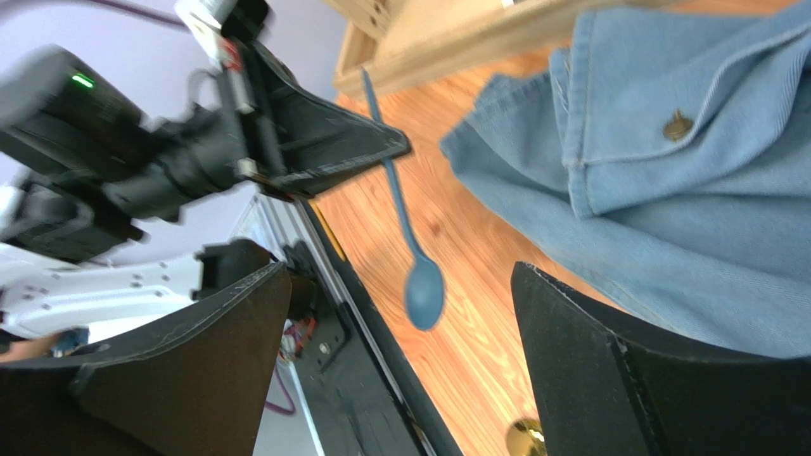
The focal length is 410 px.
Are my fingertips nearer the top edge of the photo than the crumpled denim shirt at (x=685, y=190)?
No.
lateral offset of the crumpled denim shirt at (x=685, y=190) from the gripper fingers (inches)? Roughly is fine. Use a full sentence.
Measured sideways from the fingers, the position of the crumpled denim shirt at (x=685, y=190) is 7 inches right.
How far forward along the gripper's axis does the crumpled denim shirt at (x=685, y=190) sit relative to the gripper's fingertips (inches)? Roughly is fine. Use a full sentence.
The approach-axis offset between the TCP and the crumpled denim shirt at (x=685, y=190) is 4 inches.
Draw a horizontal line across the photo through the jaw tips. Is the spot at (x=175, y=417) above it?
No.
